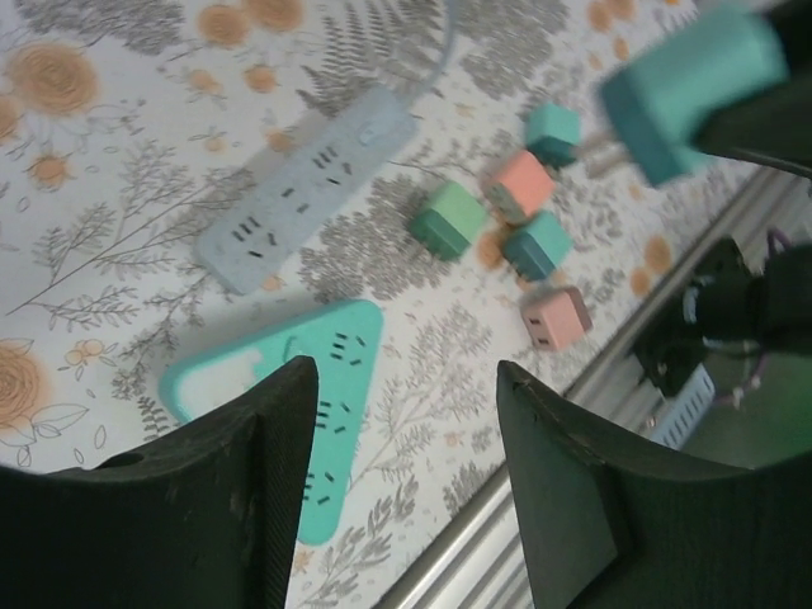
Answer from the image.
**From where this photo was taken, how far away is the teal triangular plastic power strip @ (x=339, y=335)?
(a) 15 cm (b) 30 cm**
(b) 30 cm

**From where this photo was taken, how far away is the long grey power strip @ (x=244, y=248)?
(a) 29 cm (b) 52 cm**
(a) 29 cm

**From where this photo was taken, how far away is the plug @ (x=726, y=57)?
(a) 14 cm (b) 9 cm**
(a) 14 cm

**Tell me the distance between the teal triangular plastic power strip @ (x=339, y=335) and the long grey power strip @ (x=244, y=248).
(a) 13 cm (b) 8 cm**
(b) 8 cm

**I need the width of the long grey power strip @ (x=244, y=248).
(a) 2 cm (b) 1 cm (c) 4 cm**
(c) 4 cm

